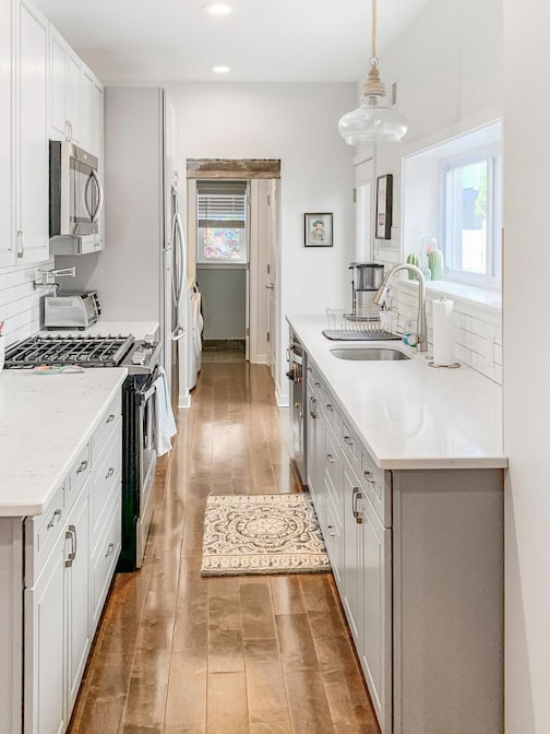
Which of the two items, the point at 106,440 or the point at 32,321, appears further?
the point at 32,321

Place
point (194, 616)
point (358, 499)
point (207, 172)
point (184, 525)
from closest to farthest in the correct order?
point (358, 499), point (194, 616), point (184, 525), point (207, 172)

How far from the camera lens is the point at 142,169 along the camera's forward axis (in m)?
5.22

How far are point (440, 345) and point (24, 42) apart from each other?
202 cm

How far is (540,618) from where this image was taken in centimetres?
186

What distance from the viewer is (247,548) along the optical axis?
12.6ft

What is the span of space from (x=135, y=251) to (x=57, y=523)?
337 centimetres

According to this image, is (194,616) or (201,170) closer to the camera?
(194,616)

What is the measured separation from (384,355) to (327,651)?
1.78m

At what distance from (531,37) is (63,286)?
3.88 m

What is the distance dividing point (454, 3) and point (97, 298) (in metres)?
2.62

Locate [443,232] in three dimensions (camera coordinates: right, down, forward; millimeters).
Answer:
(919, -735, 4667)

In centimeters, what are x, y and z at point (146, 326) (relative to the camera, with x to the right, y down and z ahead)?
(-76, -24, 505)

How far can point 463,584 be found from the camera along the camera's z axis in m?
2.13

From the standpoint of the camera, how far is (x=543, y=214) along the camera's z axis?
180cm

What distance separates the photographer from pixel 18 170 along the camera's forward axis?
3.05 m

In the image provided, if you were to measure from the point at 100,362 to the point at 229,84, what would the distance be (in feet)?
12.5

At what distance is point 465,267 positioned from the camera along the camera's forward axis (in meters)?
4.41

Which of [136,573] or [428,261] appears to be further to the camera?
[428,261]

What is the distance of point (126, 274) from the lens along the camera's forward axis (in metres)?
5.26

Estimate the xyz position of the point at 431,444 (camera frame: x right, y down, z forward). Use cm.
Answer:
(41, 20, 223)

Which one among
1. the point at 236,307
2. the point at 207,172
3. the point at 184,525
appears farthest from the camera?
the point at 236,307

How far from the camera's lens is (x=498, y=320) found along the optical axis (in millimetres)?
3278
